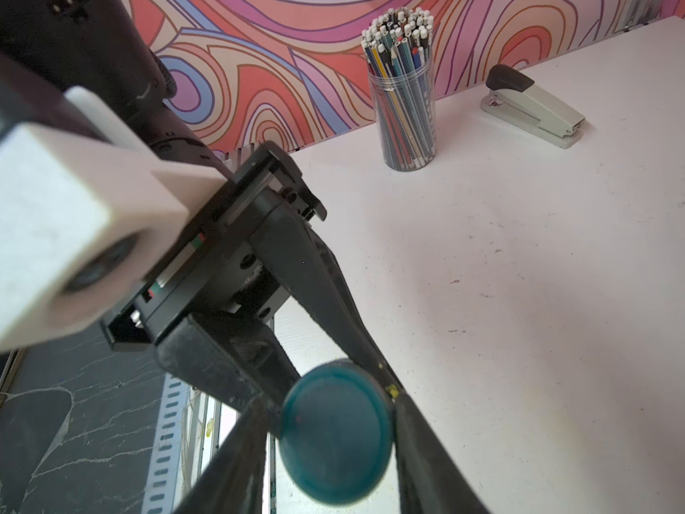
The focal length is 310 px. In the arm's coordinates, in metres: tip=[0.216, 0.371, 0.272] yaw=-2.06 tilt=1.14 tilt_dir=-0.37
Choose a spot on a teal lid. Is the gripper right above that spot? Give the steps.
Teal lid: pixel (335, 434)
Where the gripper would land: (333, 412)
Offset right in the picture: about 0.002 m
Offset up in the picture: about -0.006 m
Picture right, in the arm's axes = (cos(yaw), sin(yaw)) = (cos(-2.06), sin(-2.06)) = (-0.470, -0.883)
Picture up, in the arm's axes = (-sin(yaw), cos(yaw)) = (0.883, -0.470)
Move = offset right * picture right + offset up * picture up = 0.002 * (-0.470, -0.883) + (-0.006) * (0.883, -0.470) = (-0.006, 0.001) m
New position = tip + move = (0.216, 0.371) + (-0.006, 0.001) = (0.210, 0.372) m
Length of the move = sqrt((-0.006)^2 + 0.001^2) = 0.006 m
Lined up (within 0.02 m)? 0.006 < 0.02, so yes
